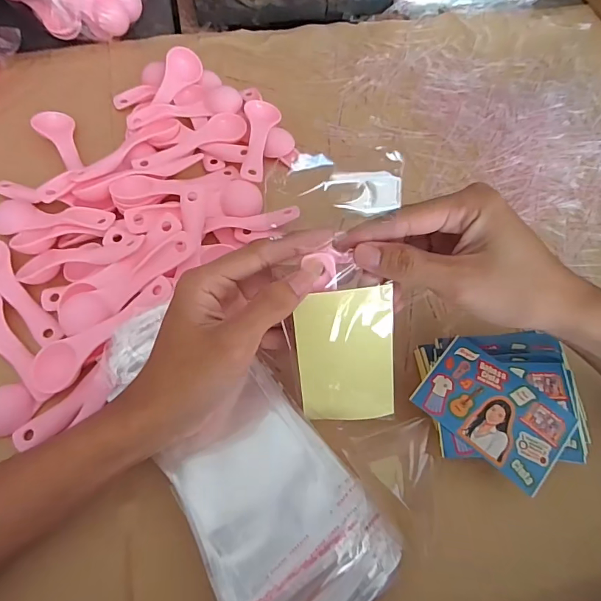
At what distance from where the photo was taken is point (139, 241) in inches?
12.09

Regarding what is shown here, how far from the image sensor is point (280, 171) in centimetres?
38.7

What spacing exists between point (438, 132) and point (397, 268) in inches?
9.95

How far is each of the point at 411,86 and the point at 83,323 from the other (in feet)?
1.312

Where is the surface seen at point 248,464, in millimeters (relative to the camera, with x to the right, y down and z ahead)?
(-32, 101, 253)

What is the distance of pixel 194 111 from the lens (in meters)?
0.409

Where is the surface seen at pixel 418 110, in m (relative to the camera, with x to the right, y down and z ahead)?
(0.123, -0.197, 0.428)

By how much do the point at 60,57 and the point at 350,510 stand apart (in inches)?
21.05

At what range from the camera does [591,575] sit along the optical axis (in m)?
0.263

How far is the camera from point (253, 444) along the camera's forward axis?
0.849 ft

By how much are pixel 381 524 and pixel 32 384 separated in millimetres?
250

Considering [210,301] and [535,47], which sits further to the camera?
[535,47]

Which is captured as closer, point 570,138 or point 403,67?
point 570,138

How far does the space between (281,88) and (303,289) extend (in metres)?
0.305

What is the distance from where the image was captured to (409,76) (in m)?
0.453

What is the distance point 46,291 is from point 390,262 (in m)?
0.269

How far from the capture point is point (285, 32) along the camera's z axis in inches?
19.76

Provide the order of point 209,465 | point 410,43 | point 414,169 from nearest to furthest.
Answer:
point 209,465 → point 414,169 → point 410,43

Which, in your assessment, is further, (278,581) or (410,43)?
(410,43)

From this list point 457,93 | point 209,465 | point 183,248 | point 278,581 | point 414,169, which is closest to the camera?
point 278,581

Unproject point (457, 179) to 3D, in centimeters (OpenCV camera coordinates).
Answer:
(14.7, -11.4, 38.7)

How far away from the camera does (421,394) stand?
27.6cm

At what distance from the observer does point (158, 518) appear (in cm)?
26.6
